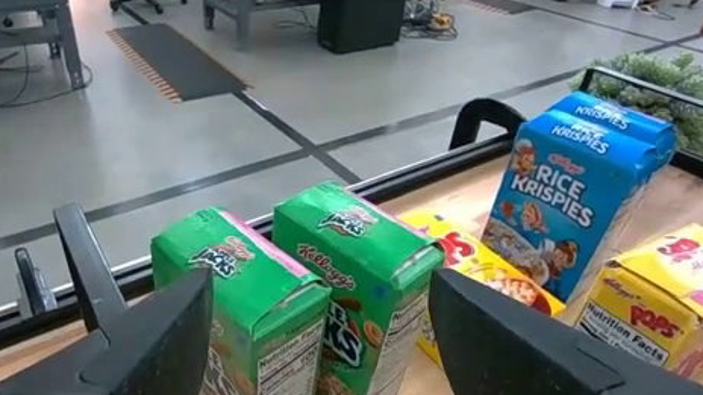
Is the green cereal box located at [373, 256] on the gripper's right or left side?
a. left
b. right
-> b
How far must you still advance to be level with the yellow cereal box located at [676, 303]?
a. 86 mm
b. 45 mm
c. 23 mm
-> a
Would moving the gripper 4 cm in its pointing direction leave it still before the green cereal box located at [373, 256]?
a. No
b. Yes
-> b
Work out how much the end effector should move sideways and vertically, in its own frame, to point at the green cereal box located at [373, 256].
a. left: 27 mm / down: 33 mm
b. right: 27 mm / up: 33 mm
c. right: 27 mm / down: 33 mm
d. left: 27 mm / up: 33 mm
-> c
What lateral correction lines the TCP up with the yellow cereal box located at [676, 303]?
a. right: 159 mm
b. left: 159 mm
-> a
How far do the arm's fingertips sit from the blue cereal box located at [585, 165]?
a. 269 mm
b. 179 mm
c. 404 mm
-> a
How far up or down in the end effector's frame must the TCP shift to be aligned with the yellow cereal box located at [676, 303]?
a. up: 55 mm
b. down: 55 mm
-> b
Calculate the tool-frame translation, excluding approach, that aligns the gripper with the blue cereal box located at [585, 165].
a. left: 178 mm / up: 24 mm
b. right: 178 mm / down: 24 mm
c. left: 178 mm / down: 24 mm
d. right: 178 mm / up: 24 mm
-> b
